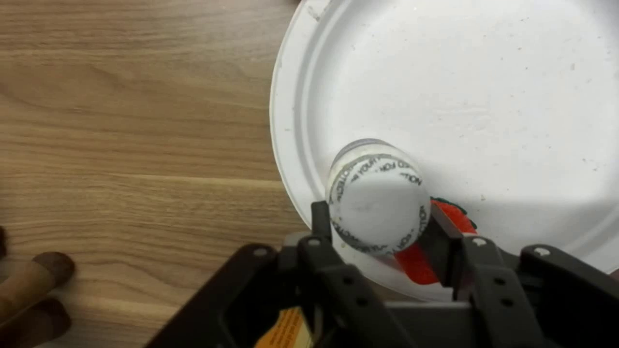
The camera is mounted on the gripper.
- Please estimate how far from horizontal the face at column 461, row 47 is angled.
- Approximately 3 deg
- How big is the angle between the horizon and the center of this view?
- Approximately 73 deg
